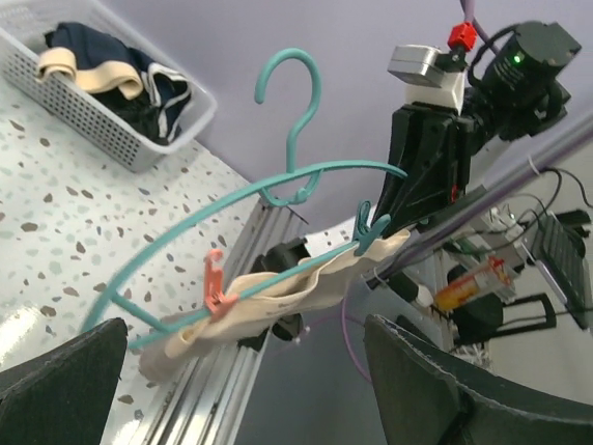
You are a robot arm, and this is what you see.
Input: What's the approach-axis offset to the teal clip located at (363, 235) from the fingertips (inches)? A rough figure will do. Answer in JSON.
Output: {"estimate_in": 8}
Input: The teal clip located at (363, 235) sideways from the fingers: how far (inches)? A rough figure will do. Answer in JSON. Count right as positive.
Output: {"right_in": 4}
